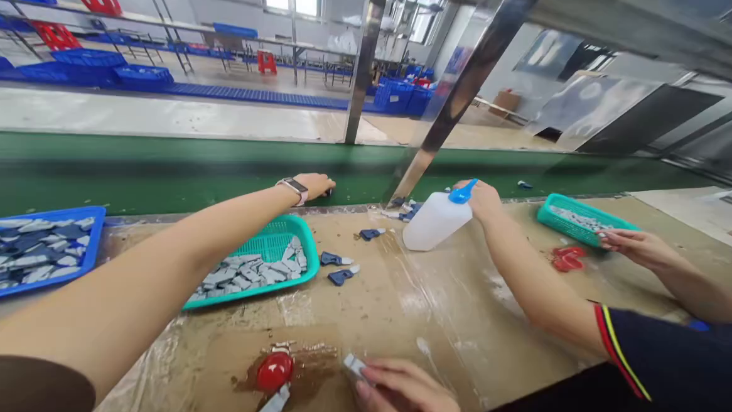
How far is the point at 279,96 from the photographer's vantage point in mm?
3246

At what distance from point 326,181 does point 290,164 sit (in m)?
0.285

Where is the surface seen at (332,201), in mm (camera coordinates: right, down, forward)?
(-80, -13, 472)

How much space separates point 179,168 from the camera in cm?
53.6

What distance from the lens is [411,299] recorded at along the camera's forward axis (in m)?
0.315

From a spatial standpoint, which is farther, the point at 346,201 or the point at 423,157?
the point at 346,201

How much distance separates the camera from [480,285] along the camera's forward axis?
36.9cm

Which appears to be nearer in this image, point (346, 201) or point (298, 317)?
point (298, 317)

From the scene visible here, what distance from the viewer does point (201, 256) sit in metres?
0.173

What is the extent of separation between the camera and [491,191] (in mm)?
437

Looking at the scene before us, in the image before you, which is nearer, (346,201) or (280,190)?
(280,190)

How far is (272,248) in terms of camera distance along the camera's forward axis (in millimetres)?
341

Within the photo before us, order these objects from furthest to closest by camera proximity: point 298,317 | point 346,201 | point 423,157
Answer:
1. point 346,201
2. point 423,157
3. point 298,317

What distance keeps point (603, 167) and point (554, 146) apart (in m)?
0.851

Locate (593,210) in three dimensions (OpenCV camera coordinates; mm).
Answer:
(658, 20, 621)

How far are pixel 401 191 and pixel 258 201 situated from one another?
1.103 feet

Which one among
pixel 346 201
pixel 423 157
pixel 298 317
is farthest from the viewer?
pixel 346 201

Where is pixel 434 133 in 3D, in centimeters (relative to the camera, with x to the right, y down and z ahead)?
(10.1, -14.2, 31.5)

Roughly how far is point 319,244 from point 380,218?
0.509 ft

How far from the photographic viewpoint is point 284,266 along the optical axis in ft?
0.964

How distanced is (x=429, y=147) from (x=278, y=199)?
10.11 inches

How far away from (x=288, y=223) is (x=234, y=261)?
0.111m

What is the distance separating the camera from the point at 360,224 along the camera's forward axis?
0.421m
